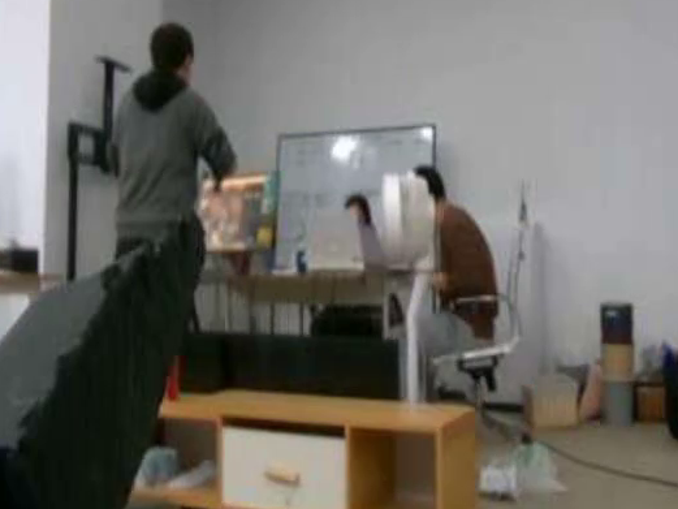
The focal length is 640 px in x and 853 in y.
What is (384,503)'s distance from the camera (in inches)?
77.12

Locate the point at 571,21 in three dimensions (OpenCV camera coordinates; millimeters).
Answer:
(1662, -1247, 4315)

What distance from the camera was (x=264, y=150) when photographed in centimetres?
560.1

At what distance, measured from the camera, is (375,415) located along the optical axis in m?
1.84

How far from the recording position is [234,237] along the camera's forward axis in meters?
3.61

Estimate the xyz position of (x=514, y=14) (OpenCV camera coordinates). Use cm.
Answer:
(130.5, -133.0, 453.2)

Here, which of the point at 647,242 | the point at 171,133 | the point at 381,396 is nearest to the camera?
the point at 381,396

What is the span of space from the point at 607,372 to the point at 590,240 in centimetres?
74.6

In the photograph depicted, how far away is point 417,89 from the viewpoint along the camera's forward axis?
16.092 ft

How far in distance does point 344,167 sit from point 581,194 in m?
1.89

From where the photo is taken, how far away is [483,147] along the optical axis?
4.63m

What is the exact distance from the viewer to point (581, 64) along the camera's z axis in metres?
4.28

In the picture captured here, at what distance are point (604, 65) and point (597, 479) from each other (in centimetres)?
237.4

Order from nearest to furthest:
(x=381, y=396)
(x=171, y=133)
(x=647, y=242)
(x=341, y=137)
(x=381, y=396)
(x=171, y=133)
(x=647, y=242)
(x=341, y=137)

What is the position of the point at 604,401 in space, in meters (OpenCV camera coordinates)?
(1.686, 0.700, 3.846)

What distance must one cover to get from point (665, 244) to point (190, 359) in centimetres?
310.7

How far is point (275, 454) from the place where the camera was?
76.82 inches

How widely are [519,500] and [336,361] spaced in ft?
3.06

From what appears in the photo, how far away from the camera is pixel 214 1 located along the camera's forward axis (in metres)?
5.92

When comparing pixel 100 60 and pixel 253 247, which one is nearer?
pixel 253 247

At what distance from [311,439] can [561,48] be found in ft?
10.94

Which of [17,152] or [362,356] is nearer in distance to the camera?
[362,356]

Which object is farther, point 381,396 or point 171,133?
point 171,133
